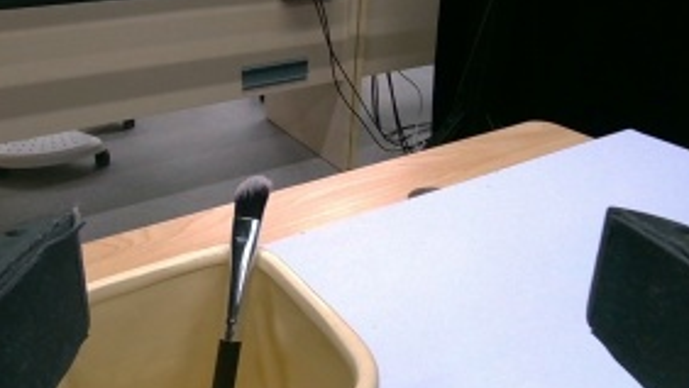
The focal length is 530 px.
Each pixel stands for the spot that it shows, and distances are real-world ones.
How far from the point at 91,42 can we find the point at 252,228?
124.3 centimetres

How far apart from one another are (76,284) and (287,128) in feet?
6.787

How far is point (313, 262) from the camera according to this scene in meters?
0.357

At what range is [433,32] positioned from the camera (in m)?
1.809

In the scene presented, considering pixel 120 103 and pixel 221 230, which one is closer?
pixel 221 230

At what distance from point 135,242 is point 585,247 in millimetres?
328

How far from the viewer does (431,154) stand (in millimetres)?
564

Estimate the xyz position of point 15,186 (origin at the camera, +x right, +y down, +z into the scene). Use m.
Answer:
(-1.091, -0.025, 1.642)

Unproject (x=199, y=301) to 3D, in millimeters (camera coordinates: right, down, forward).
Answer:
(-50, 37, 179)

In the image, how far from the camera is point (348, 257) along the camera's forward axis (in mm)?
364

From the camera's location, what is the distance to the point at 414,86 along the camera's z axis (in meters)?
1.958

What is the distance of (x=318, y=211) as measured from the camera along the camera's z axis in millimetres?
450

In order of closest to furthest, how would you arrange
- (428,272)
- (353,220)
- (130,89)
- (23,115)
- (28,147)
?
1. (428,272)
2. (353,220)
3. (23,115)
4. (130,89)
5. (28,147)

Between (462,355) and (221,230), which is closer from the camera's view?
(462,355)

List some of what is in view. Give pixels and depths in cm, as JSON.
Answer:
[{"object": "black-handled makeup brush", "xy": [235, 320], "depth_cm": 16.8}]

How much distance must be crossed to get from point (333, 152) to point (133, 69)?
792 mm

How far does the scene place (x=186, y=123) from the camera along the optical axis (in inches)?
85.71

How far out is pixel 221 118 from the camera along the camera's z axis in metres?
2.230
